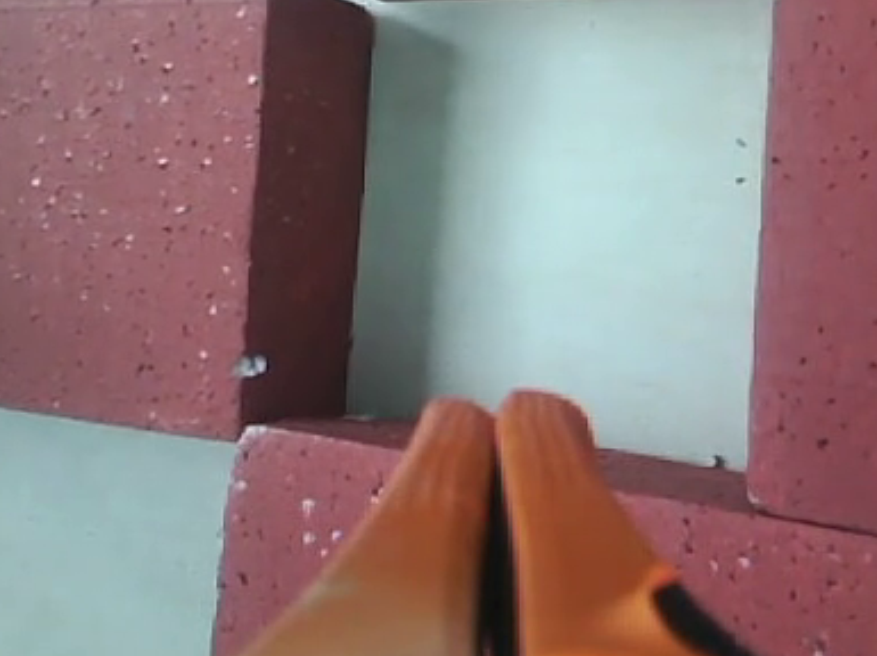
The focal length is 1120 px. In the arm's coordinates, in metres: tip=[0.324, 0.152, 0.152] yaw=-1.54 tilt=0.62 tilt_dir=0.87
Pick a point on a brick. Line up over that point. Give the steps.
Brick: pixel (69, 194)
Going straight down, the gripper lands at: (764, 371)
Error right in the image ≈ -0.190 m
Error up in the image ≈ 0.035 m
Image right, in the arm's axes = (cos(yaw), sin(yaw)) = (cos(-1.54), sin(-1.54)) = (0.031, -1.000)
Image up, in the arm's axes = (-sin(yaw), cos(yaw)) = (1.000, 0.031)
Move = error right · image right + error up · image up = -0.190 · (0.031, -1.000) + 0.035 · (1.000, 0.031) = (0.029, 0.191) m
Goal = tip + move = (0.324, 0.152) + (0.029, 0.191) = (0.353, 0.343) m
Distance to move = √(0.029² + 0.191²) = 0.193 m
Lined up already (within 0.02 m)? 0.193 ≥ 0.02, so no
